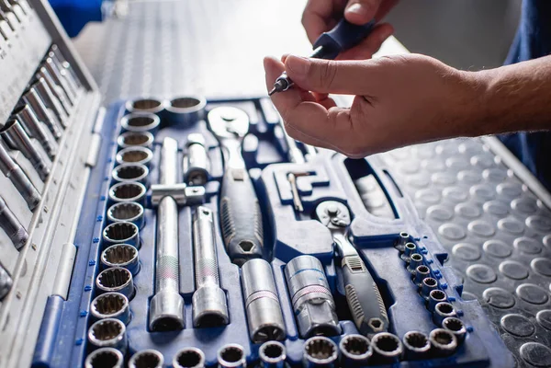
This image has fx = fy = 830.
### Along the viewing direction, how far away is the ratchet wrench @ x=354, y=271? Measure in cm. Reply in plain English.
The range from the camera to the ratchet wrench @ x=354, y=271 is 66.7 cm.

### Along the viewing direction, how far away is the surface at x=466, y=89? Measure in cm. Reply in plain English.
The range from the camera to the surface at x=466, y=89 is 64.5 cm.

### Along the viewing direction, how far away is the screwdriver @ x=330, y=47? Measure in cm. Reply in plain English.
The range from the camera to the screwdriver @ x=330, y=47 is 75.2 cm.

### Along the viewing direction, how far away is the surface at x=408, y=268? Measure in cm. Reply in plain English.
The range from the camera to the surface at x=408, y=268 is 68.3 cm.

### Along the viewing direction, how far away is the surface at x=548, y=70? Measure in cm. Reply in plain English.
The range from the camera to the surface at x=548, y=70 is 64.2 cm.

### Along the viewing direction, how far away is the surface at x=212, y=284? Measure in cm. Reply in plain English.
The range from the camera to the surface at x=212, y=284 is 65.6 cm.

